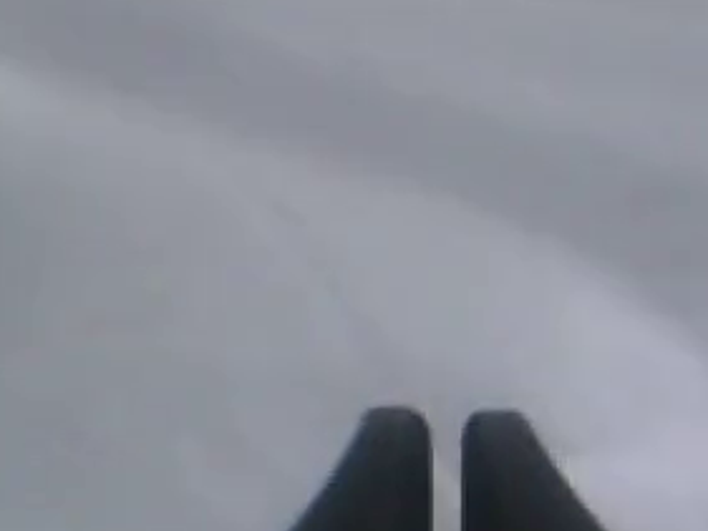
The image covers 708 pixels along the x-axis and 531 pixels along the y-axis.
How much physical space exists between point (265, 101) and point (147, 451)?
58 mm

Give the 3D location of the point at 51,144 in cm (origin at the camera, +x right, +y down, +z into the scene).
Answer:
(-4.6, -1.9, 19.5)

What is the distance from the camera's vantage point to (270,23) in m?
0.204

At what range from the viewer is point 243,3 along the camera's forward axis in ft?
0.665

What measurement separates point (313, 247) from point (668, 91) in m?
0.072

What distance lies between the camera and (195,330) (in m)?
0.198

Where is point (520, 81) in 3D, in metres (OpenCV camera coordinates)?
(0.029, -0.032, 0.213)

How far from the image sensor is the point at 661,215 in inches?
8.60

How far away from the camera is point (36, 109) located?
7.66 inches

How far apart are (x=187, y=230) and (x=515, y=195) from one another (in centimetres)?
5.6

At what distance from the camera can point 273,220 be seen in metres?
0.202

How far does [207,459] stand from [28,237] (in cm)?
4.3

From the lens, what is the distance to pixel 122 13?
0.650 ft

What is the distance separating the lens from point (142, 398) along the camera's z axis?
0.641ft

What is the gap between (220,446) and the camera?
19.8cm

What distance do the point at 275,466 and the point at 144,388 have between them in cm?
2.4

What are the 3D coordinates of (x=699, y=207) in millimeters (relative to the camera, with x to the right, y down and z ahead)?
(63, -11, 220)

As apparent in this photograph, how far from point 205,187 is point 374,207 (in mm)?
28
